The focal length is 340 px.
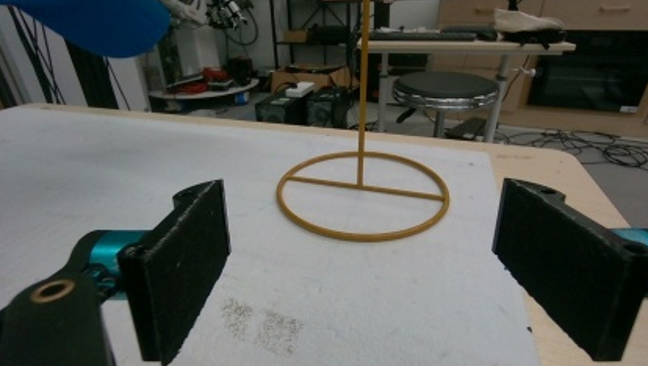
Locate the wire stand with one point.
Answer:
[362,191]

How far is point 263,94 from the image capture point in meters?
3.174

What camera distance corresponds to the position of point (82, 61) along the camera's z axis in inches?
51.24

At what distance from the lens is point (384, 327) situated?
187mm

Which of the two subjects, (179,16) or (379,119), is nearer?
(379,119)

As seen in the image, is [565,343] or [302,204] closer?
[565,343]

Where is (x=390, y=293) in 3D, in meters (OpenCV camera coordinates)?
(0.041, 0.068, 0.209)

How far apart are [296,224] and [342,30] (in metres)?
3.038

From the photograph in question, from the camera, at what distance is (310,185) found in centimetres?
33.2

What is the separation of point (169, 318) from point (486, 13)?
8.225 ft

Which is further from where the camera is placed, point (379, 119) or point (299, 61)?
point (299, 61)

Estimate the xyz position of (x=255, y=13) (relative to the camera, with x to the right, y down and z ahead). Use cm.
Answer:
(-62.8, -157.0, 314.1)

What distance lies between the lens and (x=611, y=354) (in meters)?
0.068

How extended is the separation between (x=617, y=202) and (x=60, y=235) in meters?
1.876

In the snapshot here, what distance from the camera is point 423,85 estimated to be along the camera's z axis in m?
1.028

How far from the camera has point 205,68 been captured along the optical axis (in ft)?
9.581

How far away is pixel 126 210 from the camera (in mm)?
300

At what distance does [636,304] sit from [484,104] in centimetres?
101.6
